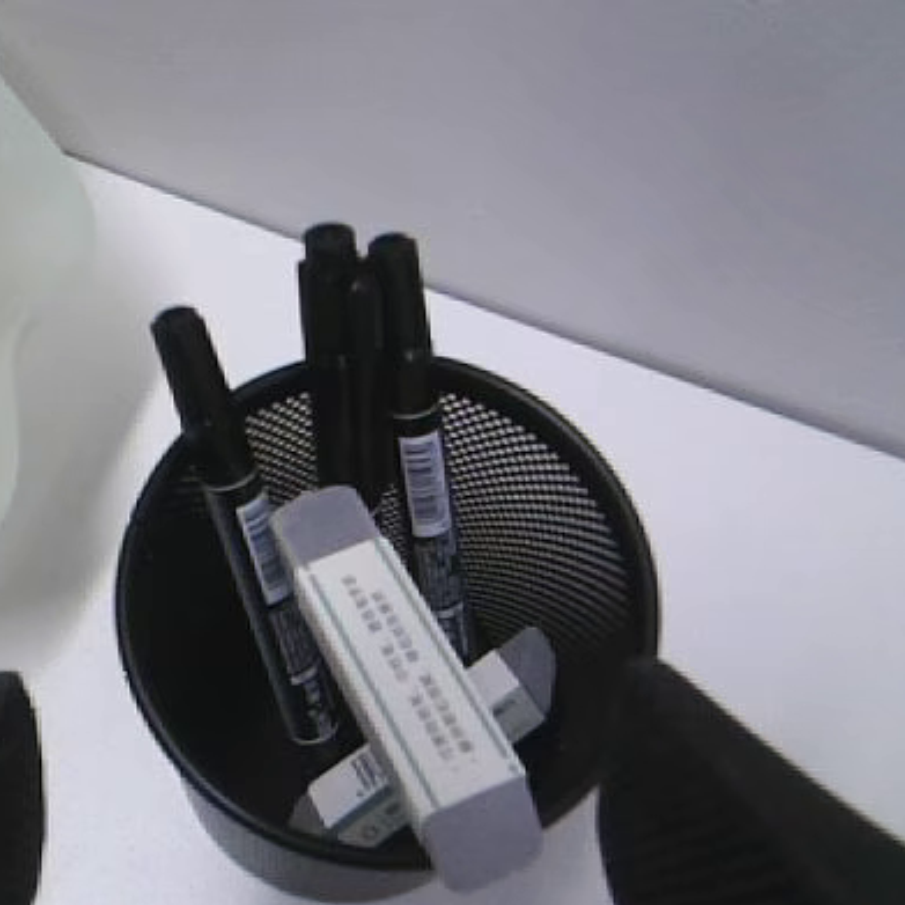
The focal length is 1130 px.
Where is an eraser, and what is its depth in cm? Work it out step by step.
Pixel: (438, 741)
Edges: (304, 494), (507, 871)
Size in the image = sqrt((507 - 304)^2 + (871 - 494)^2) = 428 px
Physical size ≈ 6.5 cm
Depth = focal length * physical size / size in the image = 1130 * 6.5 / 428 = 17.2 cm
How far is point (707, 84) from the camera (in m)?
0.225
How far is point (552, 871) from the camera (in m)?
0.242
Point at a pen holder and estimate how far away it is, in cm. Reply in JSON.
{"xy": [556, 556], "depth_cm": 20.1}
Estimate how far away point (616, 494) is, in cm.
17.7
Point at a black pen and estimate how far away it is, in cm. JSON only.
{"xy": [237, 498], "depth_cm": 17.7}
